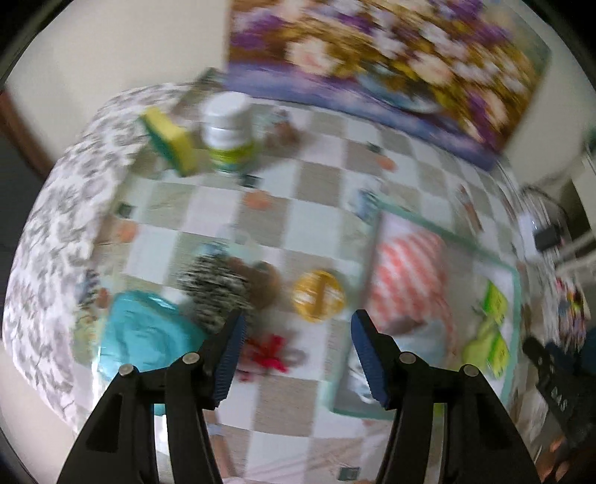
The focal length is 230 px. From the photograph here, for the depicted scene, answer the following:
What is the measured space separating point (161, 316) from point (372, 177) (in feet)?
1.01

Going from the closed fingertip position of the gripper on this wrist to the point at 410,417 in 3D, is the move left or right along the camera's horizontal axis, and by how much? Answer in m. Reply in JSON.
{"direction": "right", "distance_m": 0.032}

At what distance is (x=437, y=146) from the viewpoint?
0.36 meters

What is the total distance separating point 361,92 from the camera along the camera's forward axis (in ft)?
1.04

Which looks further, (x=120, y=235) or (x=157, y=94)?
(x=157, y=94)

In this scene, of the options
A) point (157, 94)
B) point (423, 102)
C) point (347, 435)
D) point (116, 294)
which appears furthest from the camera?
point (157, 94)

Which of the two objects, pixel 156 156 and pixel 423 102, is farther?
pixel 423 102

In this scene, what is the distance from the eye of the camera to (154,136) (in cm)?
22.8

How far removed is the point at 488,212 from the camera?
0.32 m

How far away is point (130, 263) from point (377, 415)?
1.076 feet

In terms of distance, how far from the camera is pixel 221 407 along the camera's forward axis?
0.620ft

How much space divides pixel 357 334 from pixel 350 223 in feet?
0.63

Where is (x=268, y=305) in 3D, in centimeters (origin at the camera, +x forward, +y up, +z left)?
(23.3, -5.2, 2.9)

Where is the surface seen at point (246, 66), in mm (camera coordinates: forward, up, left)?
(295, 337, 90)

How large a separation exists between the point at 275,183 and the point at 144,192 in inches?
7.28

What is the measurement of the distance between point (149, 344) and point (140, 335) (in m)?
0.01

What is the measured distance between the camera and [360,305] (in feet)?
0.75

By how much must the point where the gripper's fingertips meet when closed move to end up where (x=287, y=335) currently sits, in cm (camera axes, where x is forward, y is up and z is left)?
(9.4, -4.7, 0.9)

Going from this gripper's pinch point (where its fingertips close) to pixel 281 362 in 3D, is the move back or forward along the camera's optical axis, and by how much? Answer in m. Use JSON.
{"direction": "forward", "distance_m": 0.084}

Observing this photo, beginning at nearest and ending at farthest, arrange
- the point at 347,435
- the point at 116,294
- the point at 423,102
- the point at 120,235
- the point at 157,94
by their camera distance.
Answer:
the point at 347,435
the point at 116,294
the point at 120,235
the point at 423,102
the point at 157,94

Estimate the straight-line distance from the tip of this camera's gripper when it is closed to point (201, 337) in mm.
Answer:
79

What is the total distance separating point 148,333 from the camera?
5.02 inches

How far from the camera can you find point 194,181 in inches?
10.81

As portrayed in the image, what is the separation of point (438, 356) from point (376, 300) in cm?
9.3

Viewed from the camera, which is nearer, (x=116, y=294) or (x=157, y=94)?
(x=116, y=294)

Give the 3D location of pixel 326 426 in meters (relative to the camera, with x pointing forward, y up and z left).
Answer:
(0.191, -0.181, -0.032)

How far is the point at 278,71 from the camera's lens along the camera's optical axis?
30.2 centimetres
